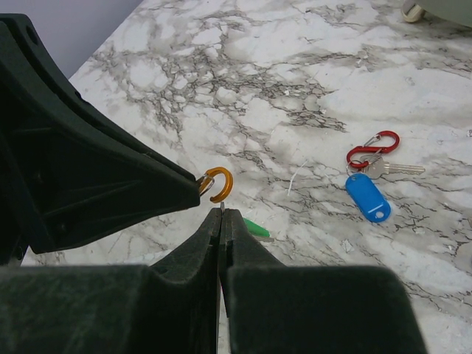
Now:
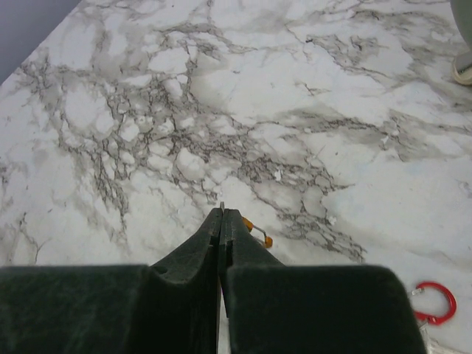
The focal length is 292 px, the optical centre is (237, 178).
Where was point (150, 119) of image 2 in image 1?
[195, 73]
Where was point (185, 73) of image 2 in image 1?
[219, 42]
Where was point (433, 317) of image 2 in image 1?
[386, 149]
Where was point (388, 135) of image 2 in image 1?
[361, 59]
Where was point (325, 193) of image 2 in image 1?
[319, 97]
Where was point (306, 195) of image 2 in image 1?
[306, 100]
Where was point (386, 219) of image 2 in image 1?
[359, 105]
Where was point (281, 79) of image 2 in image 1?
[288, 36]
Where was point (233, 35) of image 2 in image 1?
[253, 15]
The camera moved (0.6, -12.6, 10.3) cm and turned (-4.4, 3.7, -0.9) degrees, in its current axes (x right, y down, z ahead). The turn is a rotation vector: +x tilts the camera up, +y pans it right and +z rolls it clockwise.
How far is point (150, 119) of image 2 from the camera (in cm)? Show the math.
Same point in image 1: (195, 73)
Lens distortion: small
Corrected for the turn = (195, 73) rotated by (4.4, -3.7, 0.9) degrees = (176, 45)
Parallax in y = 45 - 119 = -74 px
Pixels from centre = 45 - 178 = -133 px
Depth = (focal length × move down - pixels from centre × move ahead) / parallax = (292 × (-12.6) - (-133) × 10.3) / (-74) = (-3679.2 - (-1369.9)) / (-74) = -2309.3 / (-74) = 31.2 cm
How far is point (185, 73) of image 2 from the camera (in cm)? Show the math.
Same point in image 1: (219, 42)
Lens distortion: small
Corrected for the turn = (219, 42) rotated by (4.4, -3.7, 0.9) degrees = (201, 12)
Parallax in y = 12 - 73 = -61 px
Pixels from centre = 12 - 178 = -166 px
Depth = (focal length × move down - pixels from centre × move ahead) / parallax = (292 × (-12.6) - (-166) × 10.3) / (-61) = (-3679.2 - (-1709.8)) / (-61) = -1969.4 / (-61) = 32.3 cm
